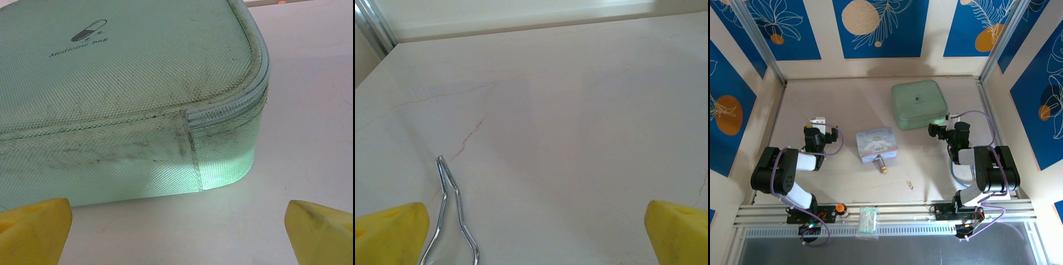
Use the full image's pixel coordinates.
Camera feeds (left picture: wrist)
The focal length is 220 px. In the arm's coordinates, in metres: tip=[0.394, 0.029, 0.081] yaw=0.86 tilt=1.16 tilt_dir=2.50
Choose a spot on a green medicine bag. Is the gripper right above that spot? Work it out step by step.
Green medicine bag: pixel (127, 82)
Where the gripper would land: (192, 245)
Offset right in the image: about -0.026 m
Offset up in the image: about 0.064 m
Image right, in the arm's axes = (cos(yaw), sin(yaw)) = (cos(0.86), sin(0.86)) = (0.652, 0.758)
Image up, in the arm's axes = (-sin(yaw), cos(yaw)) = (-0.758, 0.652)
Move = offset right * image right + offset up * image up = -0.026 * (0.652, 0.758) + 0.064 * (-0.758, 0.652) = (-0.065, 0.022) m
Target = tip + move = (0.394, 0.029) + (-0.065, 0.022) = (0.329, 0.051) m
Length of the move = sqrt((-0.065)^2 + 0.022^2) = 0.069 m
Lined up (within 0.02 m)? 0.069 >= 0.02, so no
